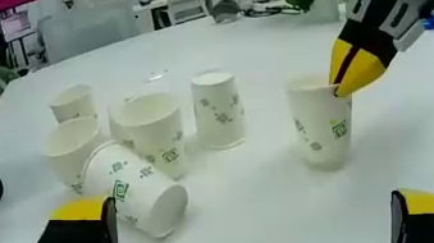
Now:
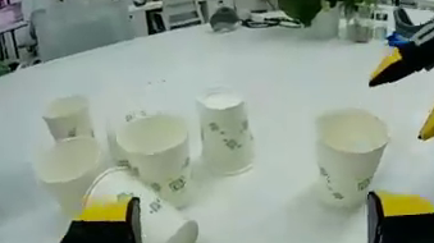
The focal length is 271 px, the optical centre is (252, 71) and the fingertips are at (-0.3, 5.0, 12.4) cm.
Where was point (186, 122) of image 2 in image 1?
[178, 99]
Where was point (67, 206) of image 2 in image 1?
[69, 185]
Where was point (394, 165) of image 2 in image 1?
[386, 133]
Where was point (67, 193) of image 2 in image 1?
[70, 173]
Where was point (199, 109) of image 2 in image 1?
[192, 89]
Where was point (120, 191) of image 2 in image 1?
[114, 162]
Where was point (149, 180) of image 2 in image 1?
[143, 153]
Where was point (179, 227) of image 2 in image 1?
[167, 189]
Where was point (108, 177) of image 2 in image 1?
[104, 150]
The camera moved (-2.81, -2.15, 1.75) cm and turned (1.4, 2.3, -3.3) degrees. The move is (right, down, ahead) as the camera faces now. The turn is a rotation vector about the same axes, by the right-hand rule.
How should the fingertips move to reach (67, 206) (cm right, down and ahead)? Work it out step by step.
Match in image 1: (69, 185)
Lens distortion: too large to triangulate
Estimated depth ~ 18.6 cm
Right of the camera ~ -17.4 cm
Down from the camera ~ 12.7 cm
From the fingertips = (right, down, depth) - fingertips = (-17.4, 12.7, 18.6) - (-0.3, 5.0, 12.4) = (-17.1, 7.7, 6.2) cm
Between the fingers? no
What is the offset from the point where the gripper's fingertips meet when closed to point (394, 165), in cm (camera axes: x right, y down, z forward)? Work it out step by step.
Match in image 1: (386, 133)
Lens distortion: too large to triangulate
Estimated depth ~ 29.0 cm
Right of the camera ~ 17.8 cm
Down from the camera ~ 11.8 cm
From the fingertips = (right, down, depth) - fingertips = (17.8, 11.8, 29.0) - (-0.3, 5.0, 12.4) = (18.1, 6.8, 16.6) cm
Between the fingers? no
